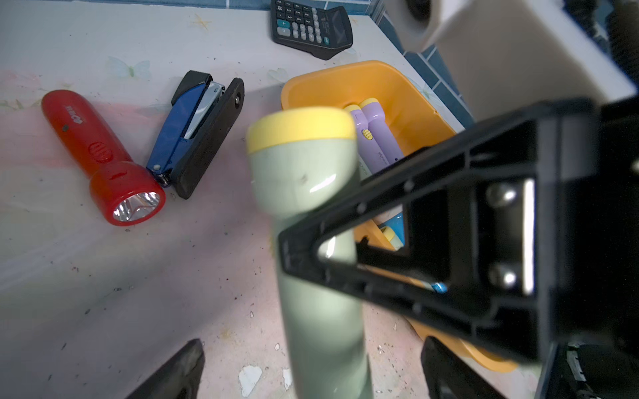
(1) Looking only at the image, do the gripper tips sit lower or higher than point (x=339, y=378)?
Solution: higher
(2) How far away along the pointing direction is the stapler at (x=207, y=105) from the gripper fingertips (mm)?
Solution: 214
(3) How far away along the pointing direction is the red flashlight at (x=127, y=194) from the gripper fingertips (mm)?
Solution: 100
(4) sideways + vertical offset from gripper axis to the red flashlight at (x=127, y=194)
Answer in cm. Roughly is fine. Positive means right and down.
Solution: [-14, -2]
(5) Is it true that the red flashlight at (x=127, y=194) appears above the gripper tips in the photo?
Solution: yes
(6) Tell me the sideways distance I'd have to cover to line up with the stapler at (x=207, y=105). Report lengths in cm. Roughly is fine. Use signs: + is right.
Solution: -12
